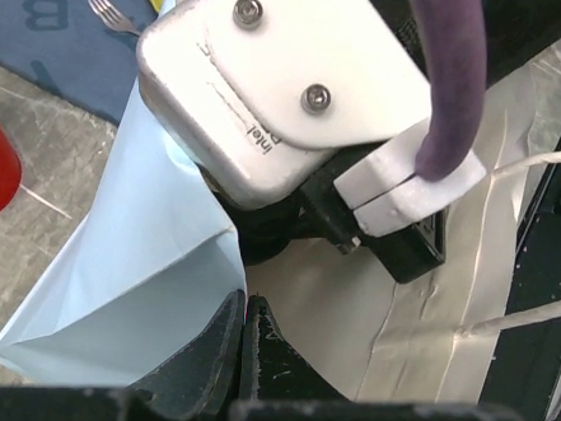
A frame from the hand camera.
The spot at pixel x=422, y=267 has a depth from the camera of 6 inches.
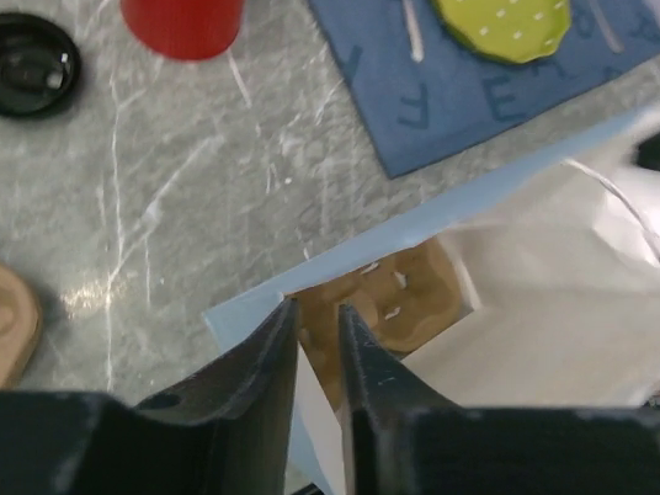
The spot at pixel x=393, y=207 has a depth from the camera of 19 inches.
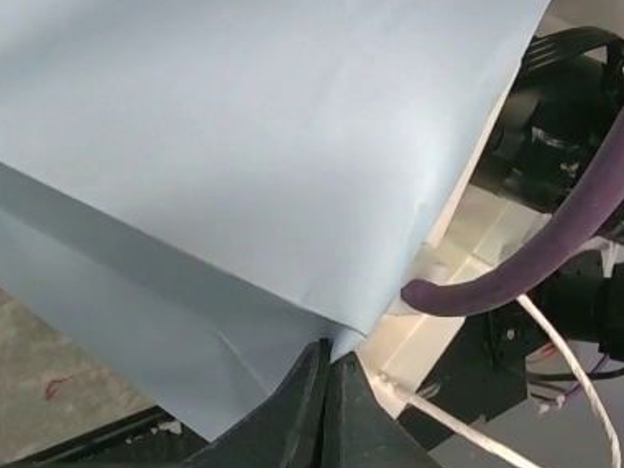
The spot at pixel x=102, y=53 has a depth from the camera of 7 inches.
